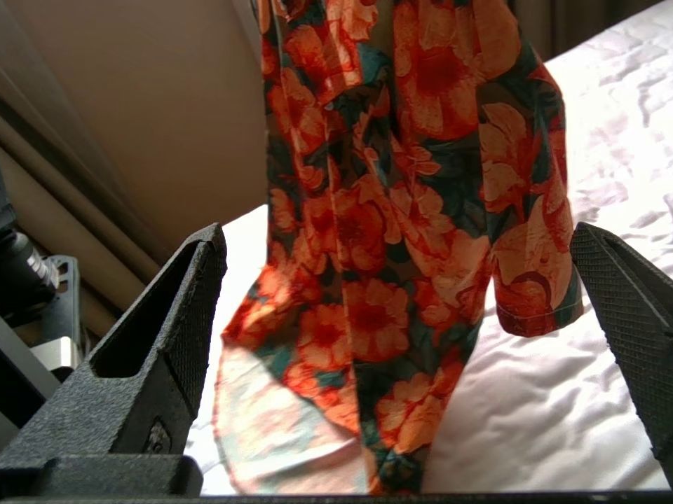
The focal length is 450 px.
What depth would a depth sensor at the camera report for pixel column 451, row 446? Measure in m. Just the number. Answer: 0.526
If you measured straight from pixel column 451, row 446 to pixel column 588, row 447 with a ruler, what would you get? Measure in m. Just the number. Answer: 0.149
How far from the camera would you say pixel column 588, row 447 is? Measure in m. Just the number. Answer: 0.472
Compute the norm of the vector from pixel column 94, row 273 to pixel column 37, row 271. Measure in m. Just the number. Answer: 0.869
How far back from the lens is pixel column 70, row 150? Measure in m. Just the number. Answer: 1.385
